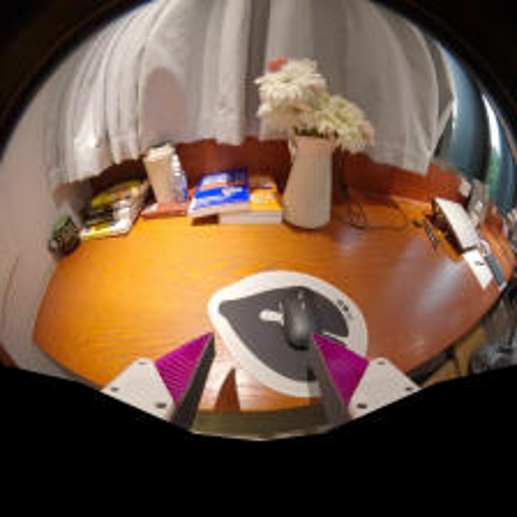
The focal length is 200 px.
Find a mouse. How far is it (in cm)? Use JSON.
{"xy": [301, 312], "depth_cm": 27.8}
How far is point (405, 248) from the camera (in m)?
0.434
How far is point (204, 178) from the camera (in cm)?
56.6
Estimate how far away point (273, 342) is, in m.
0.277
